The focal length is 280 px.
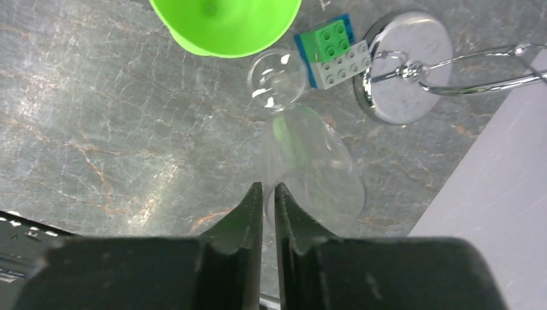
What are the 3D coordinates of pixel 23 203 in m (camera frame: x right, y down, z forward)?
(-0.259, 0.049, 0.288)

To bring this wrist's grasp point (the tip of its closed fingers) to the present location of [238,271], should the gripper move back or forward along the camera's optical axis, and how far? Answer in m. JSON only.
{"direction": "back", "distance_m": 0.100}

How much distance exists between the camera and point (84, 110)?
280 millimetres

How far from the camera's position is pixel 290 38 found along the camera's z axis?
0.320 meters

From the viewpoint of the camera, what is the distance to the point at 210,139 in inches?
12.90

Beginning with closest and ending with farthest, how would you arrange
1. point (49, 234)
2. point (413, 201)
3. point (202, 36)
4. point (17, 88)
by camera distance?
point (202, 36) < point (17, 88) < point (49, 234) < point (413, 201)

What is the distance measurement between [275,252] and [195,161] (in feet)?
0.593

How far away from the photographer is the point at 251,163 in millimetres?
353

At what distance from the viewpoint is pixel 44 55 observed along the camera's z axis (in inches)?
10.13

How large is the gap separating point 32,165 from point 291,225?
316mm

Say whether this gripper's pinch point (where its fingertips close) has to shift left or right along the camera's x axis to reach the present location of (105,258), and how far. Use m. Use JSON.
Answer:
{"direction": "left", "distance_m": 0.018}

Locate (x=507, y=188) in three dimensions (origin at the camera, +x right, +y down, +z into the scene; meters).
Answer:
(0.369, 0.052, 0.433)

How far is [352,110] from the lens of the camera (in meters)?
0.374

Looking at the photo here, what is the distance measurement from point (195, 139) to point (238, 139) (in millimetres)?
51

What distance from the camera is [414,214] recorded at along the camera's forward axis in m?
0.472

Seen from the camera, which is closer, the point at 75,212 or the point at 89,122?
the point at 89,122

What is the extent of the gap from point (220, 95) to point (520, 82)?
280mm

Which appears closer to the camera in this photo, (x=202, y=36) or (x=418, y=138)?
(x=202, y=36)

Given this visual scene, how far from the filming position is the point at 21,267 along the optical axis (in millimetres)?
305

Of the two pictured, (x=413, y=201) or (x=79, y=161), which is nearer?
(x=79, y=161)

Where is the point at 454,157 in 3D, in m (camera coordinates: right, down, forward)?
(0.303, 0.003, 0.460)

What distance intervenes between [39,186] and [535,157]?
0.662 meters

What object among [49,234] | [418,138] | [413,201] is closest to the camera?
[49,234]

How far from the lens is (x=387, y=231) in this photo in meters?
0.464

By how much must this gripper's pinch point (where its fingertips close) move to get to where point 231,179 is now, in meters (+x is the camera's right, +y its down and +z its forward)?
(-0.050, 0.012, 0.201)

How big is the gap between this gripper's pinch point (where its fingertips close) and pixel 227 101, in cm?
19.5

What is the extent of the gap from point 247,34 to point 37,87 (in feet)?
0.750
